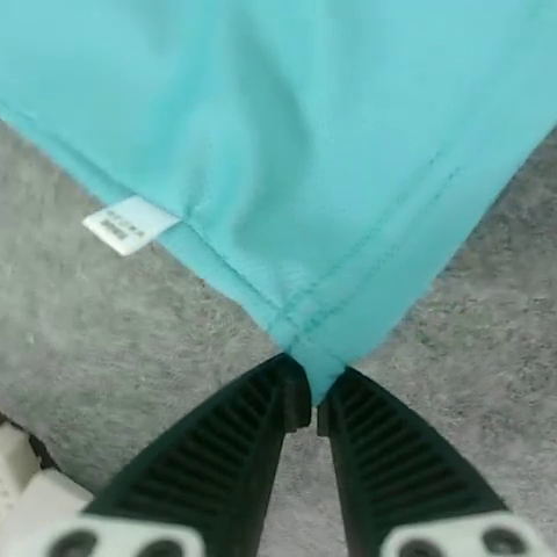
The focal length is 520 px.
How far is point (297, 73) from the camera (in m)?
0.130
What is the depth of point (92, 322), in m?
0.183
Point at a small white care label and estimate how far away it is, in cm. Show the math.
Location: (131, 225)
Edges: (118, 202), (146, 244)
Size in the image = sqrt((146 - 118)^2 + (244 - 202)^2) = 50 px
Physical size: about 1.5 cm
Distance from the camera = focal length * physical size / size in the image = 520 * 1.5 / 50 = 15.6 cm
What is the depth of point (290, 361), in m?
0.133
